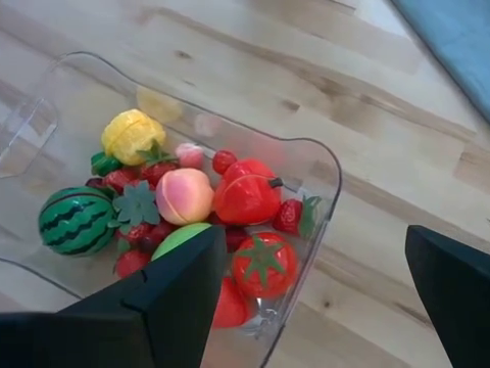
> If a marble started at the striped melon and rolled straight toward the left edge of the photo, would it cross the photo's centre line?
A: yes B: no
B
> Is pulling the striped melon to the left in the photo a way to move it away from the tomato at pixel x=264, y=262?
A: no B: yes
B
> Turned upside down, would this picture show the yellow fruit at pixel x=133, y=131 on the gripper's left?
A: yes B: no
B
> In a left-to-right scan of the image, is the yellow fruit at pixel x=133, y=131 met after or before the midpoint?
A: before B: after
A
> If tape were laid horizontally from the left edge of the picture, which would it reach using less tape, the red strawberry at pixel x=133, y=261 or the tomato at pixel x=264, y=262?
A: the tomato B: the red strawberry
B
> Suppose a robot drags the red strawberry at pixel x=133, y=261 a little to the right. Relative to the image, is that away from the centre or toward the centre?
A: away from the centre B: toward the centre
B
